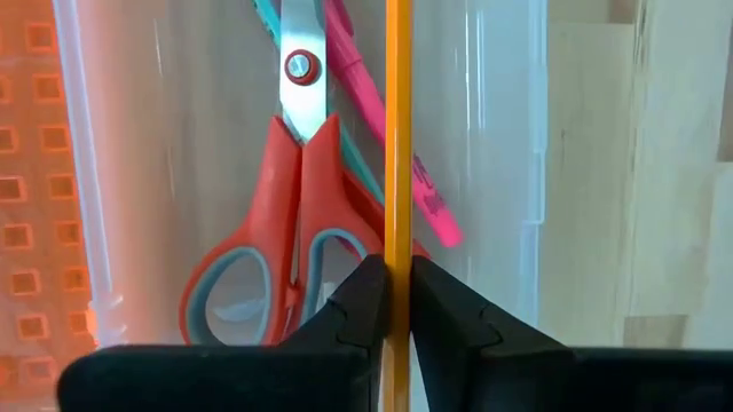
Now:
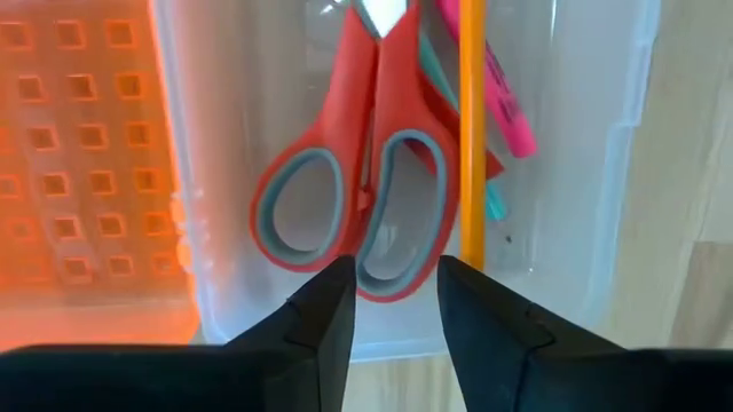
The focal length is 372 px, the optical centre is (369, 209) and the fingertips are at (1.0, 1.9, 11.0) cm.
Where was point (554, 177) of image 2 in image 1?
[479, 264]
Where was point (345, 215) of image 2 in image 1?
[273, 311]
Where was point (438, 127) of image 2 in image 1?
[361, 225]
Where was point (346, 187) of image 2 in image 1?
[274, 282]
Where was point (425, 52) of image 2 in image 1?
[351, 154]
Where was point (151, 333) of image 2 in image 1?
out of view
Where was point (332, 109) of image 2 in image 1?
[259, 211]
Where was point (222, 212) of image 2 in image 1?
[144, 315]
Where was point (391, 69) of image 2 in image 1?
[313, 173]
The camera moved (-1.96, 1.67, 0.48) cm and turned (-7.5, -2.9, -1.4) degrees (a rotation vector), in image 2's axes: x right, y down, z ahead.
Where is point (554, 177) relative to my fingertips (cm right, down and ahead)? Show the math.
Same point in image 1: (479, 264)
Lens distortion: small
With the camera's turn undone = (479, 264) rotated by (7.5, 2.9, 1.4) degrees = (498, 218)
Parallax in x = 498 - 554 = -56 px
Pixels from centre = 498 - 369 = 129 px
Depth = (focal length × move right - pixels from centre × move ahead) / parallax = (372 × (-1.96) - 129 × 0.48) / (-56) = (-729.12 - 61.92) / (-56) = -791.04 / (-56) = 14.1 cm
Right of the camera = (x - centre x) × depth / focal length = (554 - 369) × 14.1 / 372 = 7.0 cm
Down from the camera = (y - centre y) × depth / focal length = (177 - 209) × 14.1 / 372 = -1.2 cm
From the fingertips = (right, down, depth) - fingertips = (7.0, -1.2, 14.1) - (1.0, 1.9, 11.0) = (6.0, -3.1, 3.1) cm
Between the fingers? no
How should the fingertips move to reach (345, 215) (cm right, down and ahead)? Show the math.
Same point in image 1: (273, 311)
Lens distortion: small
With the camera's turn undone = (273, 311) rotated by (7.5, 2.9, 1.4) degrees = (293, 257)
Parallax in x = 293 - 345 = -52 px
Pixels from centre = 293 - 369 = -76 px
Depth = (focal length × move right - pixels from centre × move ahead) / parallax = (372 × (-1.96) - (-76) × 0.48) / (-52) = (-729.12 - (-36.48)) / (-52) = -692.64 / (-52) = 13.3 cm
Right of the camera = (x - centre x) × depth / focal length = (345 - 369) × 13.3 / 372 = -0.9 cm
Down from the camera = (y - centre y) × depth / focal length = (215 - 209) × 13.3 / 372 = 0.2 cm
From the fingertips = (right, down, depth) - fingertips = (-0.9, 0.2, 13.3) - (1.0, 1.9, 11.0) = (-1.9, -1.7, 2.3) cm
Between the fingers? no
